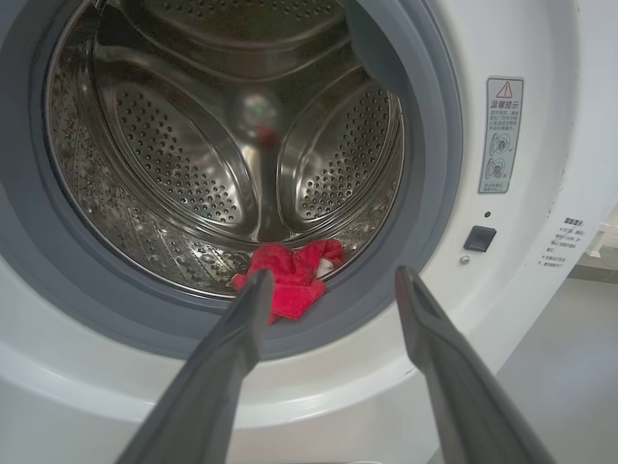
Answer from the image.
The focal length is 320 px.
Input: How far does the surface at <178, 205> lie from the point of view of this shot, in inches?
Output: I'd estimate 24 in.
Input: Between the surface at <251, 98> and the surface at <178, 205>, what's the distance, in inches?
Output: It comes to 9 in.
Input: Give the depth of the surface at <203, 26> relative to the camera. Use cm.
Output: The surface at <203, 26> sits about 46 cm away.
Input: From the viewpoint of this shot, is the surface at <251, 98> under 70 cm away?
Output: yes
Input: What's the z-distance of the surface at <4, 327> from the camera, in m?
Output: I'd estimate 0.25 m.
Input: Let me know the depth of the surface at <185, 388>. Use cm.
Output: About 6 cm from the camera.
